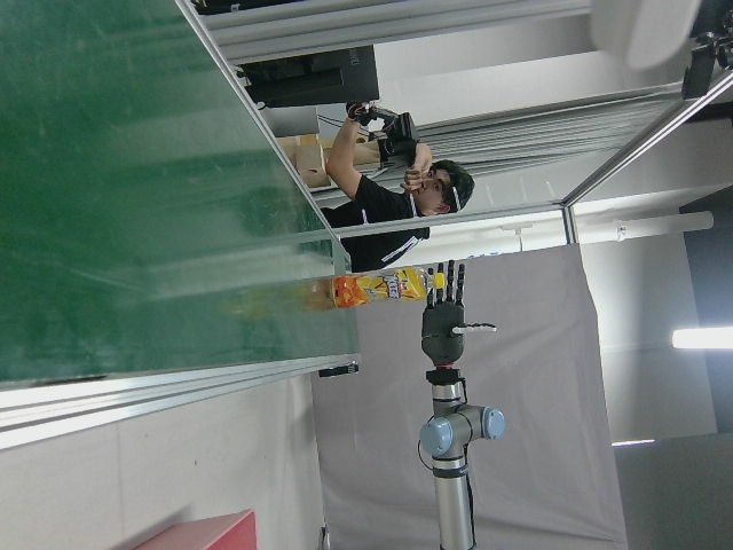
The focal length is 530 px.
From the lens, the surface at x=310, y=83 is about 1183 mm away.
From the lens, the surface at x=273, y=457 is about 1180 mm away.
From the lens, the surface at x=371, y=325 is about 1717 mm away.
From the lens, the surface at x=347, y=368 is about 1440 mm away.
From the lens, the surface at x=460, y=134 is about 2832 mm away.
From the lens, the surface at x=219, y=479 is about 862 mm away.
